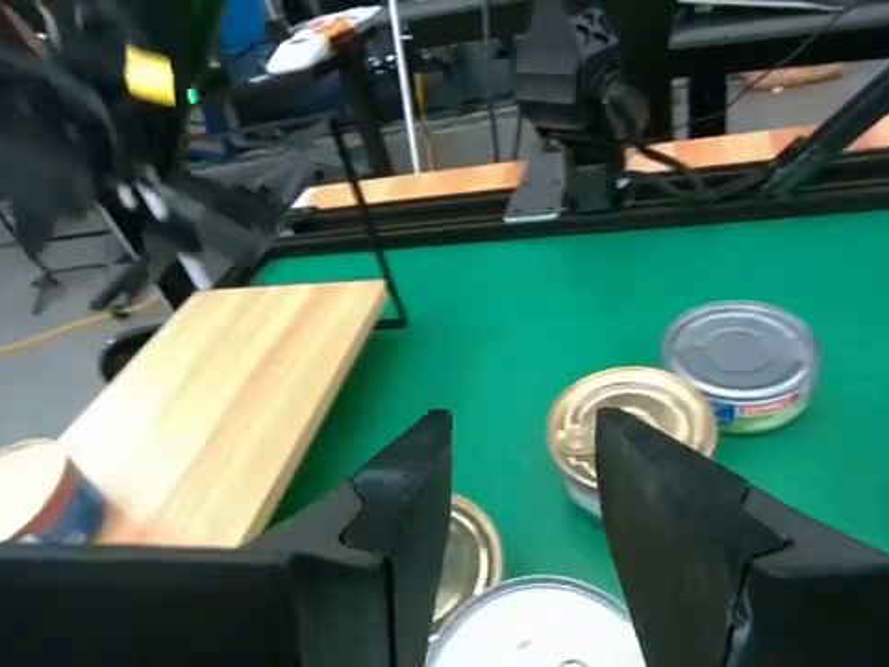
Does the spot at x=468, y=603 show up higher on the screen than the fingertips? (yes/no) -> No
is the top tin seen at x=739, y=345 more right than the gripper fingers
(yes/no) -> Yes
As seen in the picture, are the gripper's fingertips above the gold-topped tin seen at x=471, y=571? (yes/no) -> Yes
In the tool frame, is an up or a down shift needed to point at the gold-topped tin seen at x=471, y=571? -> Down
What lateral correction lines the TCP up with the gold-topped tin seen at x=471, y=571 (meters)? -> 0.007 metres left
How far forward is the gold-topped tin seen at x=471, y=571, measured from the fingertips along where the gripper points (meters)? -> Approximately 0.124 metres
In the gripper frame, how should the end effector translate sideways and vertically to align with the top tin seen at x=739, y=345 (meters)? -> 0.151 metres right, 0.067 metres down
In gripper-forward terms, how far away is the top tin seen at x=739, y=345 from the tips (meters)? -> Approximately 0.231 metres
